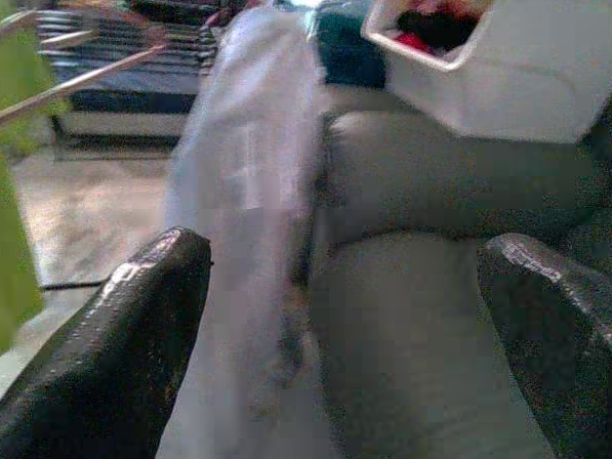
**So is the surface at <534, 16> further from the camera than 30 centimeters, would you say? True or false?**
true

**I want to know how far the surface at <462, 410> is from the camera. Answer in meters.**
0.468 meters

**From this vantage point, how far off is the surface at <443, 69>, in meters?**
0.690 meters

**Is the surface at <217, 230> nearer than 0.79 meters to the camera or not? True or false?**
true

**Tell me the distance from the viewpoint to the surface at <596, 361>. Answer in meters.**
0.063 meters

